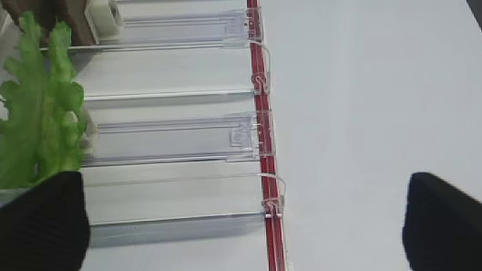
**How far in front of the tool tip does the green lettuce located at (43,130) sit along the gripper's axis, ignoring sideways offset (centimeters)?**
13.2 cm from the fingertips.

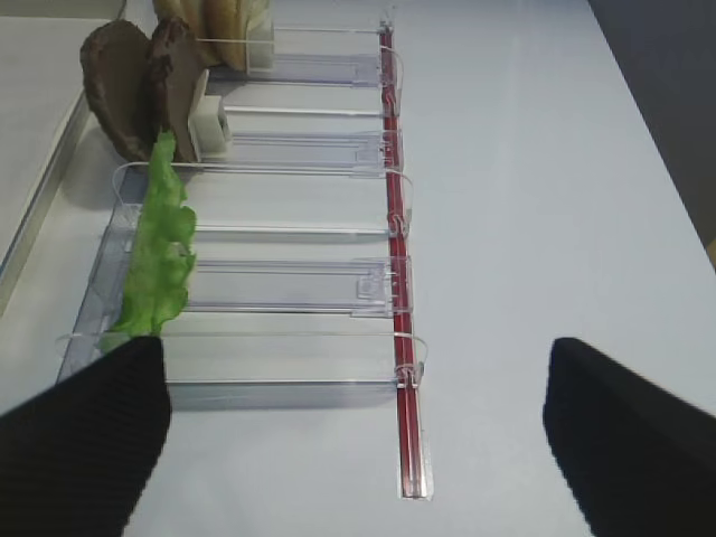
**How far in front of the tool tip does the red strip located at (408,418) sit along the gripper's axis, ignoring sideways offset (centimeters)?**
12.9 cm from the fingertips.

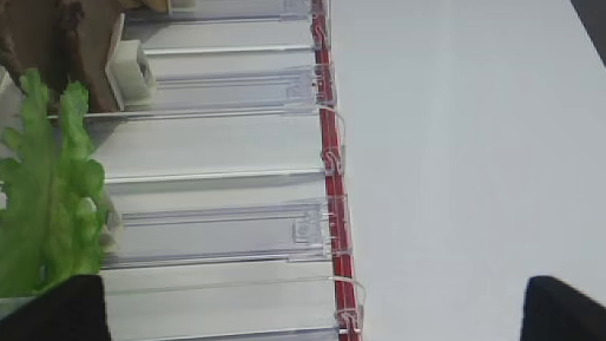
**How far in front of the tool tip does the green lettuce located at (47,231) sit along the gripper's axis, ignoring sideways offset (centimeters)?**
12.7 cm from the fingertips.

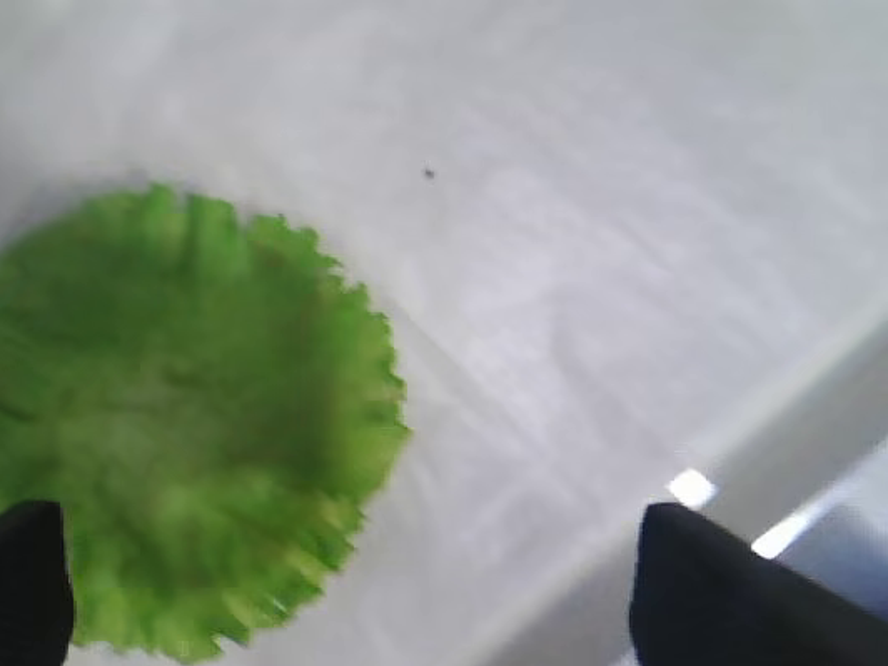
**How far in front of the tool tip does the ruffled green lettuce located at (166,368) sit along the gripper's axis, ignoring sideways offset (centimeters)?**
8.2 cm from the fingertips.

